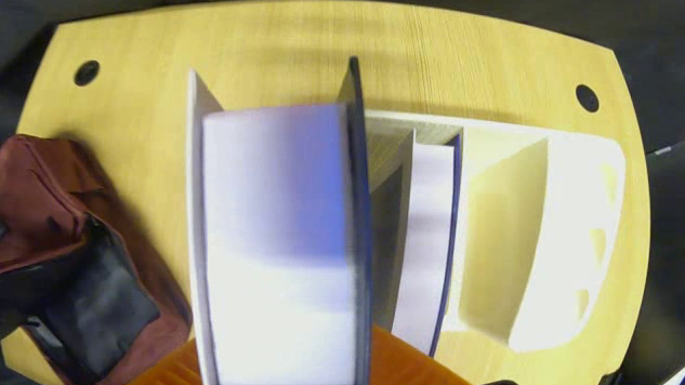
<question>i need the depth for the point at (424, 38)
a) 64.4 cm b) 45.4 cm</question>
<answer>b</answer>
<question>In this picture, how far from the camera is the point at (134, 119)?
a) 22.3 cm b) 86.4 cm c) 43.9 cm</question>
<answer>c</answer>
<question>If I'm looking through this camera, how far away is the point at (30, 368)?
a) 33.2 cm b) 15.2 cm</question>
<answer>a</answer>
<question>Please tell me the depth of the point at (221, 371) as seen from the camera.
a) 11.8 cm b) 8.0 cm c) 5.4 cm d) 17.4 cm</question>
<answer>b</answer>
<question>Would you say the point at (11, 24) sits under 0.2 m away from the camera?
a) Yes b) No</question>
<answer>b</answer>
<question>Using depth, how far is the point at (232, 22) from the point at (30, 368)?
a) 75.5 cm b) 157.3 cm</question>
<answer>a</answer>
